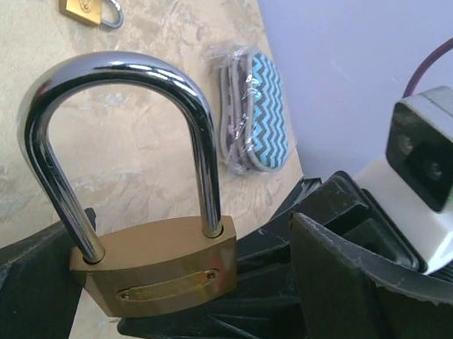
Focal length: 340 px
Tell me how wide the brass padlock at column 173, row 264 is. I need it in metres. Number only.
0.044
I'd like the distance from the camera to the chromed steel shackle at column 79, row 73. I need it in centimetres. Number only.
6.8
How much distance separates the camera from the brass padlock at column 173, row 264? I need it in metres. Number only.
0.114
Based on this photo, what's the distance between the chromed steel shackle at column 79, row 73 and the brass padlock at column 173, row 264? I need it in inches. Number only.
2.8
